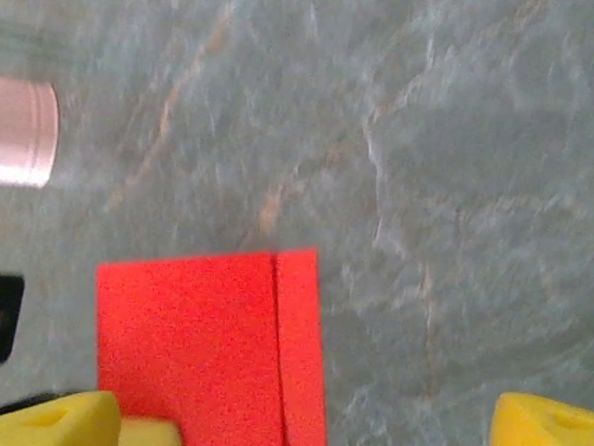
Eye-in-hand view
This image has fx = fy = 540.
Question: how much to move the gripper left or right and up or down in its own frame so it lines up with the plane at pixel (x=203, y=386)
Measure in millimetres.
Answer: left by 42mm, down by 86mm

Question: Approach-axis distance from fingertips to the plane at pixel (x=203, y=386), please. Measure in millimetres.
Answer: approx. 98mm

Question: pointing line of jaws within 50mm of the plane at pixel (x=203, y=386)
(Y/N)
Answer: N

